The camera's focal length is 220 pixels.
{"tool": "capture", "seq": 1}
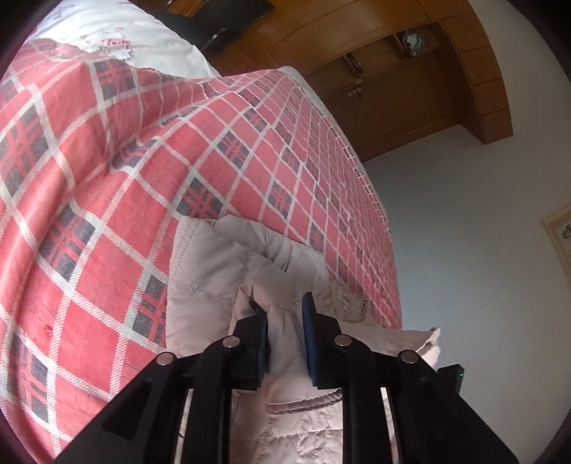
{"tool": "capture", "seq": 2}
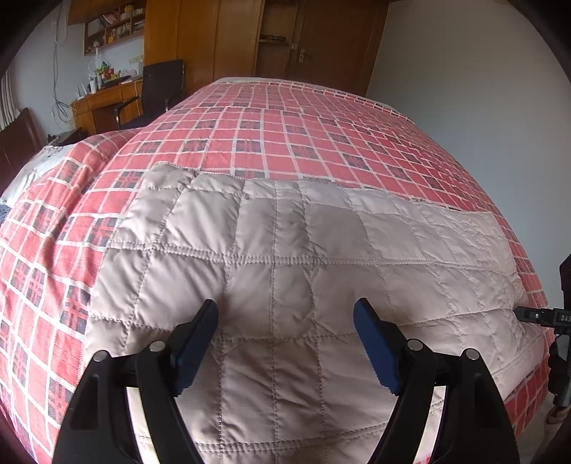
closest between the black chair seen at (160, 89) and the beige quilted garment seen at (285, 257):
beige quilted garment
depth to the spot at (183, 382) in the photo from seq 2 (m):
0.06
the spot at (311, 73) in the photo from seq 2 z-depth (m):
2.13
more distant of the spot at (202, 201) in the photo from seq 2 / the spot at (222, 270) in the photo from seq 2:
spot at (202, 201) in the photo from seq 2
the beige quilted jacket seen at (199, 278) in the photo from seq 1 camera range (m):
0.14
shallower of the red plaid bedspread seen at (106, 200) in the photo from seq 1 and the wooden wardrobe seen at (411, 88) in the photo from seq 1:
red plaid bedspread
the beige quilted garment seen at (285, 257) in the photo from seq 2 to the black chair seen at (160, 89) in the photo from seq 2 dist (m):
2.28
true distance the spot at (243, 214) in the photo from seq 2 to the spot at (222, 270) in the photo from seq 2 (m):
0.05
